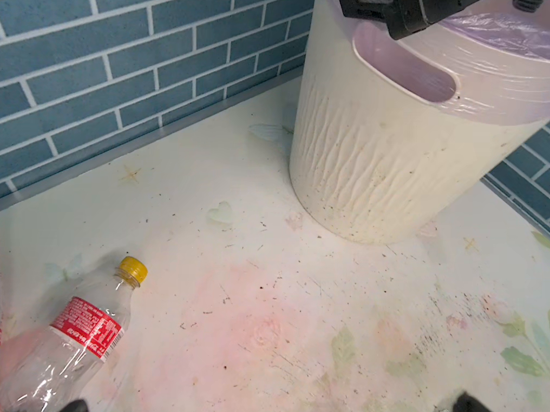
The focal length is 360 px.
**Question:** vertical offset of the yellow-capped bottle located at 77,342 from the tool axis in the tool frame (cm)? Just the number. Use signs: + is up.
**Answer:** -17.0

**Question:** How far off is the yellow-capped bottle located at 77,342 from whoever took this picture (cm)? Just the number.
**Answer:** 32.8

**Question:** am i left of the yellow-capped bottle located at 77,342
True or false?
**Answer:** false

